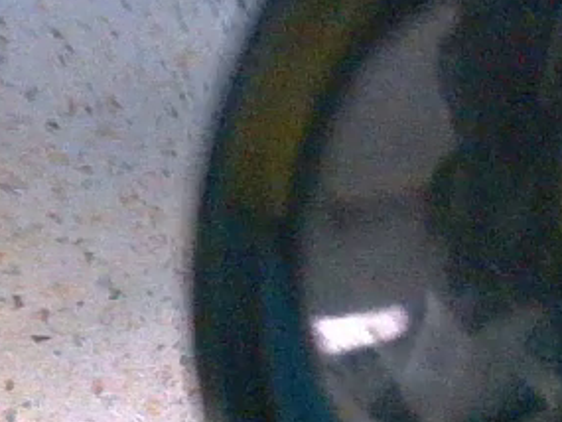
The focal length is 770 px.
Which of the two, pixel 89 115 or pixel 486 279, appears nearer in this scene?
pixel 486 279

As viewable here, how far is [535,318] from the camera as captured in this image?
0.159 metres

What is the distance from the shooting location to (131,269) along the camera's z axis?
19.5 centimetres

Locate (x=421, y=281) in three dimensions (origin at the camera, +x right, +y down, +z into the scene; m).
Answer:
(0.026, 0.013, 0.142)

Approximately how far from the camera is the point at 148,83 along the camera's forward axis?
0.198 m

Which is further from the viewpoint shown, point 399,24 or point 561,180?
point 561,180

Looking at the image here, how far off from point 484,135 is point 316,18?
0.188 ft

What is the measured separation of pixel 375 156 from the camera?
12.8 cm

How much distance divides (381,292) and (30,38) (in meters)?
0.099

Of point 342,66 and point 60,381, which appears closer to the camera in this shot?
point 342,66

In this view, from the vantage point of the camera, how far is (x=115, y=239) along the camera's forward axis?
7.55 inches

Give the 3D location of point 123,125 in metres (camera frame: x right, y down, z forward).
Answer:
(-0.038, -0.020, 0.193)

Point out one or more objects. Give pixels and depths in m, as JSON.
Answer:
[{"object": "black plate", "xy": [499, 190], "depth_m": 0.150}]

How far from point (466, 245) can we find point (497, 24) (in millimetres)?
42

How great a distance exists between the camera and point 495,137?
5.74 inches

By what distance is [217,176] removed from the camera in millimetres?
93

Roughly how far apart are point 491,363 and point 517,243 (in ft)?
0.084

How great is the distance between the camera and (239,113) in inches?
3.62
